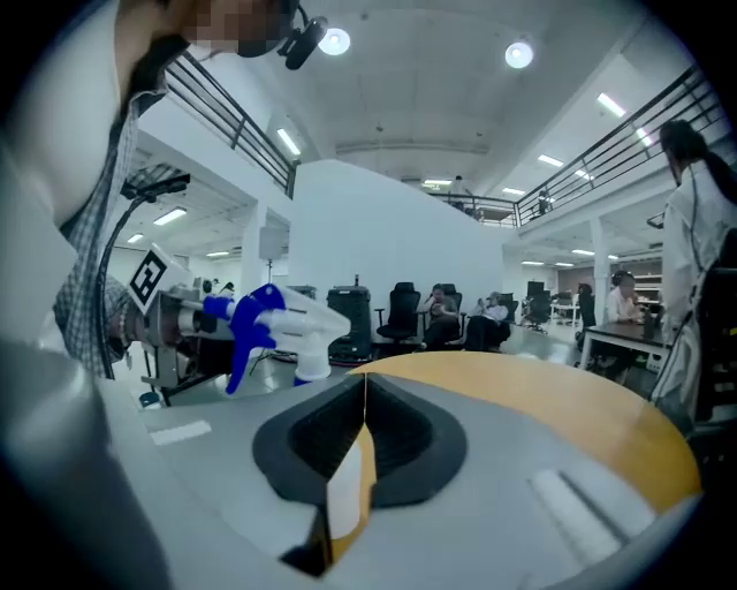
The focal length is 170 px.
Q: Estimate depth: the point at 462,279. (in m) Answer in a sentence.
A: The distance between the lens and the point at 462,279 is 2.411 m.
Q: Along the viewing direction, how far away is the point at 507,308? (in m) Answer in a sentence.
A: The point at 507,308 is at a depth of 1.966 m.
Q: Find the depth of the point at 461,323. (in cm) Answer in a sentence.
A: From the viewpoint of this photo, the point at 461,323 is 210.1 cm away.
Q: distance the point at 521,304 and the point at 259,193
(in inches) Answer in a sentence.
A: As the crow flies, the point at 521,304 to the point at 259,193 is 254.0 in.
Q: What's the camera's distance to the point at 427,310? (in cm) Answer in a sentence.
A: The depth of the point at 427,310 is 224.1 cm.
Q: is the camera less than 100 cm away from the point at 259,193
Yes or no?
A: no
